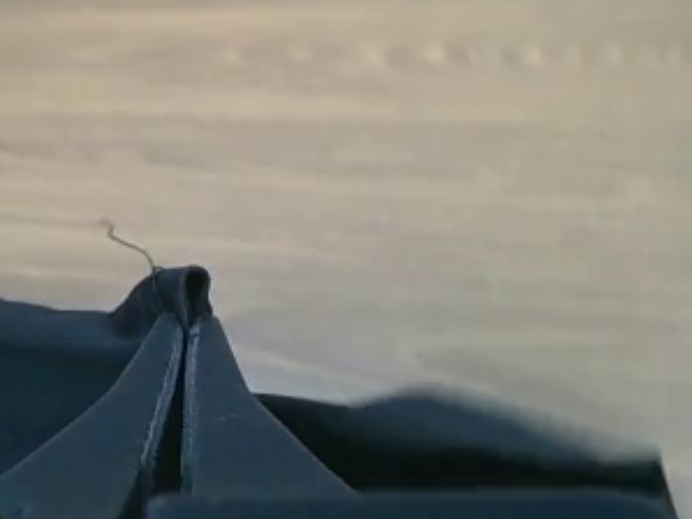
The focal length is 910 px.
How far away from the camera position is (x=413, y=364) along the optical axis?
1.446 ft

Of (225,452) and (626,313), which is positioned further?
(626,313)

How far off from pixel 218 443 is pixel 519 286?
0.36 meters

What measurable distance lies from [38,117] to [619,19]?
355 millimetres

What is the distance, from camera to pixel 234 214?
50.2 centimetres

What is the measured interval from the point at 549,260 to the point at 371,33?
0.17 m

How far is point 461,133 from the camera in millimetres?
482

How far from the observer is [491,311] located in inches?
17.35

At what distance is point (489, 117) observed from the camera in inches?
18.96

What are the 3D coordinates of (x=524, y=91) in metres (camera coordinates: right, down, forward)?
(0.091, -0.087, 0.482)

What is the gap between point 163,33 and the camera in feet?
1.88

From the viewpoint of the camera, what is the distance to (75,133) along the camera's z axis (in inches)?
22.09

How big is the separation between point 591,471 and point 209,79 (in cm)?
30.7

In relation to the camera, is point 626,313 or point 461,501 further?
point 626,313

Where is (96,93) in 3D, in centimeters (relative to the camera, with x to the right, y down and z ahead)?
(-16.1, -10.7, 56.9)

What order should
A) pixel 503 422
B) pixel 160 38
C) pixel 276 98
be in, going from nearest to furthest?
pixel 503 422 < pixel 276 98 < pixel 160 38

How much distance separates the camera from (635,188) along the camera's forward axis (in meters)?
0.45

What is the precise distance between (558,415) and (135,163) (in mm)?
280

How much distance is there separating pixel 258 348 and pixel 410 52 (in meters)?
0.19

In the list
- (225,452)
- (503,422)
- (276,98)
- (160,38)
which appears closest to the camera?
(225,452)

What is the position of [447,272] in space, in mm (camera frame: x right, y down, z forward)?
(48, 6, 455)

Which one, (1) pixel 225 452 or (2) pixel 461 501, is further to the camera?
(1) pixel 225 452

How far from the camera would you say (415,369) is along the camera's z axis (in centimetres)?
44.0
